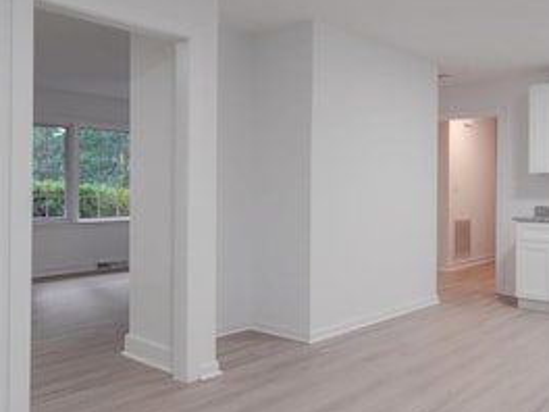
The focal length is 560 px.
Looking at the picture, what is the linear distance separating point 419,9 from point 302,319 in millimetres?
2455

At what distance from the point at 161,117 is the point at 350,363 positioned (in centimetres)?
204

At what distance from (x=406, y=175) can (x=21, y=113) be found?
3438 millimetres

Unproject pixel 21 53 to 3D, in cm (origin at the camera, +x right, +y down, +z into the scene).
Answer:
(-114, -71, 273)

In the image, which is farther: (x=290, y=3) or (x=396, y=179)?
(x=396, y=179)

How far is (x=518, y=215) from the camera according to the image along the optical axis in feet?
19.0

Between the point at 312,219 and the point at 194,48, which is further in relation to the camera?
the point at 312,219

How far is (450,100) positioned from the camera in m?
6.39

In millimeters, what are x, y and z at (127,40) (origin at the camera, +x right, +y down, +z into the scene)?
(-1296, -1527, 5285)

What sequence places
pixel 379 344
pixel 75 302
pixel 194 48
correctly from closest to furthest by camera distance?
1. pixel 194 48
2. pixel 379 344
3. pixel 75 302

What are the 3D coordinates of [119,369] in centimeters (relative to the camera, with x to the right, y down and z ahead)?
(-96, 105, 379)

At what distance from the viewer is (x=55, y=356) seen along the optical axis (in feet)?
13.5

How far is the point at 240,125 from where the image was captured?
465 centimetres

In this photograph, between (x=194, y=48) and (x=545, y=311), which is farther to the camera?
(x=545, y=311)

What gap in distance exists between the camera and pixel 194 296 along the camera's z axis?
137 inches

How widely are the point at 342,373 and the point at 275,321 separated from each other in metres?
1.11

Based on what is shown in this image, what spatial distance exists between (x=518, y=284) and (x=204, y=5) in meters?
3.83

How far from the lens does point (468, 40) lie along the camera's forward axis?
4.54m

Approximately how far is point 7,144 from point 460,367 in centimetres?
290

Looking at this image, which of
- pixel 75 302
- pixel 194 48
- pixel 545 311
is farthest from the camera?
pixel 75 302

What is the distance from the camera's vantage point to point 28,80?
109 inches

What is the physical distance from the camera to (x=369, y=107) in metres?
4.73

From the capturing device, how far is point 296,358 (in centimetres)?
387
